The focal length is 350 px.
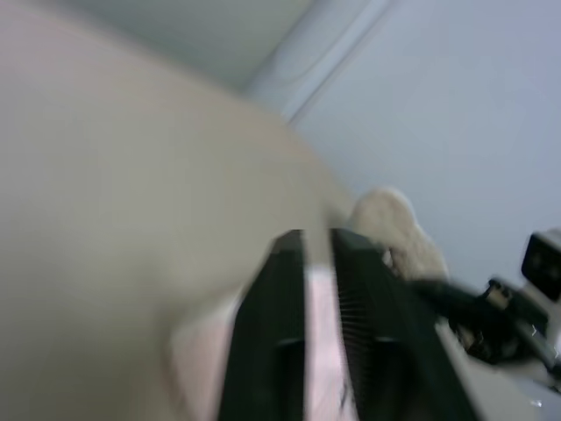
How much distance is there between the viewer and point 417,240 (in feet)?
1.546

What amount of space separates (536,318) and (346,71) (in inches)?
34.46

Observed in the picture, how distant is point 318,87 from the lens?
3.457 feet

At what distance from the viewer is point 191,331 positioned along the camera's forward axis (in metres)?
0.203

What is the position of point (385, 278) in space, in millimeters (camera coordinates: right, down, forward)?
(22, 14, 72)

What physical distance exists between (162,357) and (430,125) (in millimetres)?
827

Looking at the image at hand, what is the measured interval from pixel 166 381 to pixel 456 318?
201 millimetres

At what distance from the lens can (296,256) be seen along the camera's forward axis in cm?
8.0

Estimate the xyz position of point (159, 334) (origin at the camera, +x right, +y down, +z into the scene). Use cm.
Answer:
(-6.8, 6.9, 19.4)

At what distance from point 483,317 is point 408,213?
0.822ft

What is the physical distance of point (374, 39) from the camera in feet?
3.049

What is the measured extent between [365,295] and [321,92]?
40.34 inches

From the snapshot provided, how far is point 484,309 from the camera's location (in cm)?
24.5

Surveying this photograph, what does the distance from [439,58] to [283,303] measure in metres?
0.924

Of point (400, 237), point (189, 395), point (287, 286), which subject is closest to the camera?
point (287, 286)

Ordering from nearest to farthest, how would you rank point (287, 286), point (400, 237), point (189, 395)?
point (287, 286)
point (189, 395)
point (400, 237)

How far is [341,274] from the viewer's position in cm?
8.2

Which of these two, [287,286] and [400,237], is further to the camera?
[400,237]

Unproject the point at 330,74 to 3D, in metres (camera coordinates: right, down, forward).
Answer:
(0.145, -0.412, 1.029)

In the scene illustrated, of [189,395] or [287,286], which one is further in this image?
[189,395]

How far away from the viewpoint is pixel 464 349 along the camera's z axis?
25.6 cm

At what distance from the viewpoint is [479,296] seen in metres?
0.252
